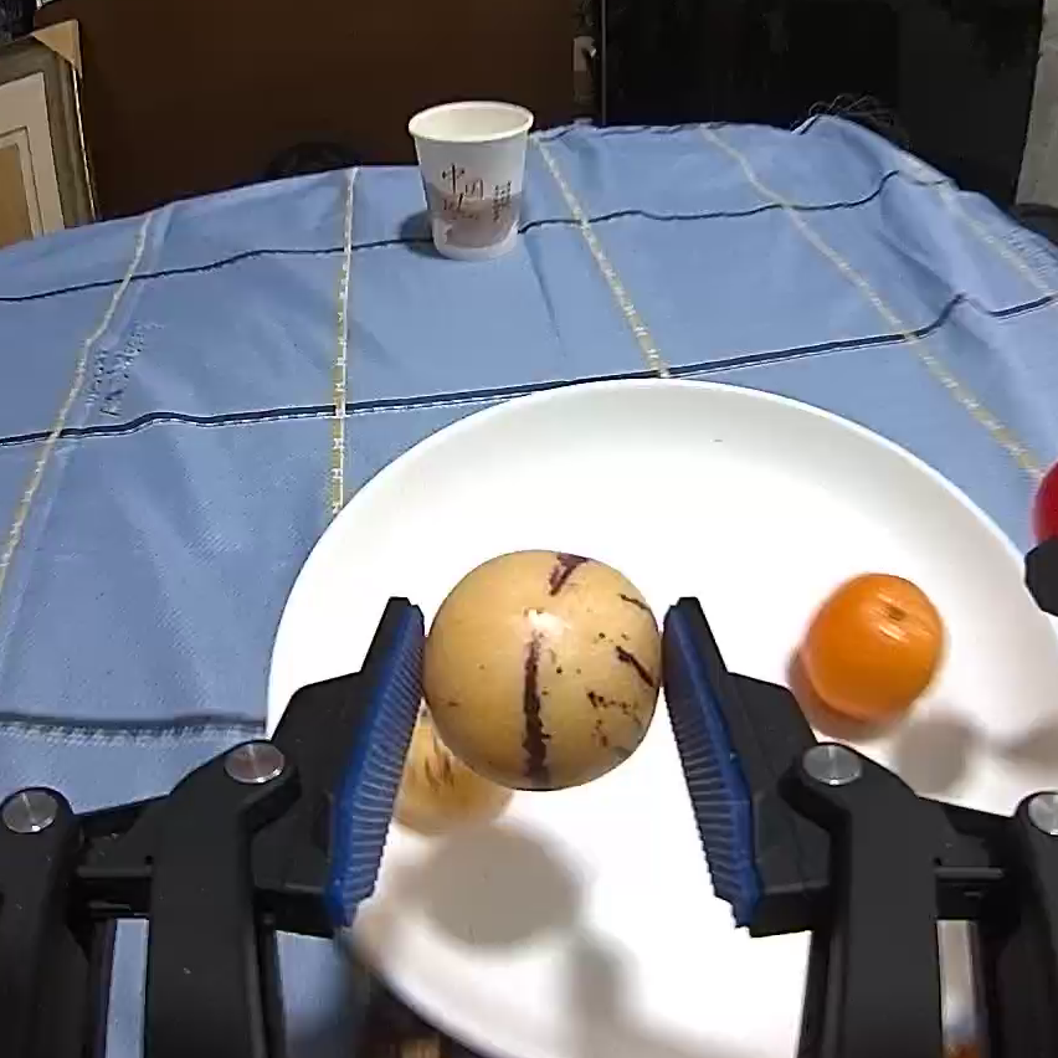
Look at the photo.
Q1. Tap the yellow speckled fruit at (540, 676) on its side farthest from the orange at (872, 647). Does it scoot right or left as the camera sees it?
A1. right

Q2. Which way should the orange at (872, 647) slide to reach the nearer side edge of the photo, left or right?
A2. right

Q3. If the gripper traveled in a straight line from the camera to each object, which trip would be longer, the orange at (872, 647) or the yellow speckled fruit at (540, 676)?
A3. the orange

Q4. Would `dist(the yellow speckled fruit at (540, 676)) < dist(the paper cup)` evaluate to true, with dist measured from the camera?
A4. yes

